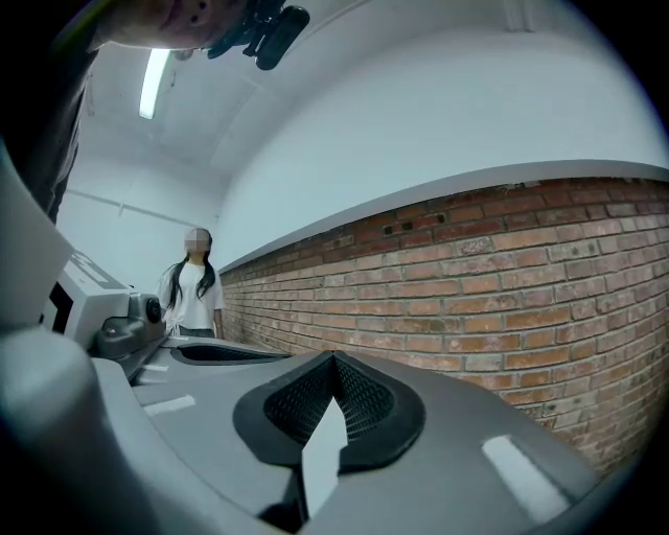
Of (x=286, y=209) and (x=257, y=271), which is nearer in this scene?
(x=286, y=209)

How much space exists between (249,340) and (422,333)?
1201 millimetres

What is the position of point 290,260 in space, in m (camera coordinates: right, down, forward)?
(-0.261, -0.059, 0.911)

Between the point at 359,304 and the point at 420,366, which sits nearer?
the point at 420,366

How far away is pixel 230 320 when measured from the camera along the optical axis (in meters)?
1.42

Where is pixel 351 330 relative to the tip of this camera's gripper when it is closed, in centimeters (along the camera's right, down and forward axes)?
(7.4, 18.0, 48.3)

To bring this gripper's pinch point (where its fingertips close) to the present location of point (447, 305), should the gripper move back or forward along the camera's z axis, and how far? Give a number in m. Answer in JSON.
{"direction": "forward", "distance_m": 0.300}

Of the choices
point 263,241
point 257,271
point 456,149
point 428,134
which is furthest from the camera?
point 257,271

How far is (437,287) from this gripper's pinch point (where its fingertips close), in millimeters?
461

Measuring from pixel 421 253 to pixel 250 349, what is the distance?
0.53 meters

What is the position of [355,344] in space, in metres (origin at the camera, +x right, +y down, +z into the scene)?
(0.082, 0.280, 0.565)

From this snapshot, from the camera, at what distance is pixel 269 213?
89.3 centimetres

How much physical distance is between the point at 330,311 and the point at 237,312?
1.10m

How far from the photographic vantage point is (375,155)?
19.10 inches

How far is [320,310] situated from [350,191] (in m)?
0.51

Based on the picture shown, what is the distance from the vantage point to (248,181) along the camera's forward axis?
137.6 cm

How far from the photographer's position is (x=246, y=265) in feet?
4.33

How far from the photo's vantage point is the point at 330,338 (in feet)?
2.10

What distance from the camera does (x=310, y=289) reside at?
763 millimetres

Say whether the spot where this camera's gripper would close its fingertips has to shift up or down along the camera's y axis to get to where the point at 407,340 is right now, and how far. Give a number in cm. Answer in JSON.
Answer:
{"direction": "down", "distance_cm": 17.1}

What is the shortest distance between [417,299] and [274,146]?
1587mm

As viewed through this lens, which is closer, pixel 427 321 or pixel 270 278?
pixel 427 321

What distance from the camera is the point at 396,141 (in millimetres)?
440

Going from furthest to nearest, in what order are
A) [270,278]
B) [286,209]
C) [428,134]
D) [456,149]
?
[270,278], [286,209], [428,134], [456,149]

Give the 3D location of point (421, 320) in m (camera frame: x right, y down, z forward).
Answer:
(0.273, 0.155, 0.446)

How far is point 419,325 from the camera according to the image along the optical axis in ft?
1.47

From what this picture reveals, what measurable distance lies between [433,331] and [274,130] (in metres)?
2.13
